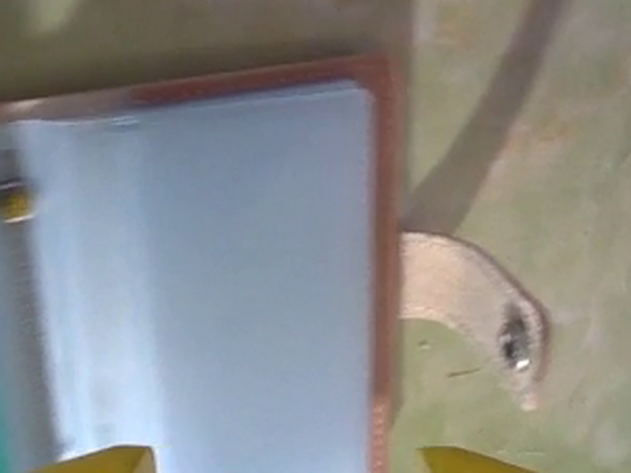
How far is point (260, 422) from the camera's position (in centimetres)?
16.2

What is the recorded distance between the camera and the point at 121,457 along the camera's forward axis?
0.09 metres

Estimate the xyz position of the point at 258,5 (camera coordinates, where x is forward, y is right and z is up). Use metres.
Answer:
(0.147, -0.011, 0.043)

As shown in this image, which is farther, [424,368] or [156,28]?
[424,368]

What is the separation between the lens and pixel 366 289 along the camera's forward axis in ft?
0.57

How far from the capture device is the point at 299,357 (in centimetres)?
16.5

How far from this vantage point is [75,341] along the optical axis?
131mm

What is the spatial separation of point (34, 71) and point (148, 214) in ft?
0.10

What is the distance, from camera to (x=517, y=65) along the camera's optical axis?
0.20 m

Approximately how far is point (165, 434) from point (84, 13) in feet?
0.24

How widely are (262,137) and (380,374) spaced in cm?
7.5

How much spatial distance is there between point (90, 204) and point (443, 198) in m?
0.09

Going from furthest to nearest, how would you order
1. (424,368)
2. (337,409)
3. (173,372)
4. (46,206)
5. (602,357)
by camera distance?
(602,357)
(424,368)
(337,409)
(173,372)
(46,206)

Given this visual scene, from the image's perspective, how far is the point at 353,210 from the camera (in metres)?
0.16

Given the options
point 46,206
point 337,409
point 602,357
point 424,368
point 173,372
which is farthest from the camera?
point 602,357

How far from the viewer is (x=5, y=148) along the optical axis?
12.1cm

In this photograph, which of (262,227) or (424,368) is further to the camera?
(424,368)

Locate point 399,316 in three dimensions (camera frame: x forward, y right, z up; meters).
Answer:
(0.196, 0.020, -0.019)

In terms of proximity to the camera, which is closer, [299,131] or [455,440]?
[299,131]

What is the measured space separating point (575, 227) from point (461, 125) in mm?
60

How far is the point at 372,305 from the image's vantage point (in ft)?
0.61

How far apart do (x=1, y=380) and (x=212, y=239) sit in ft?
0.14

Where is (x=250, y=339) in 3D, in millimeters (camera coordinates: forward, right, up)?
(154, -12, -19)
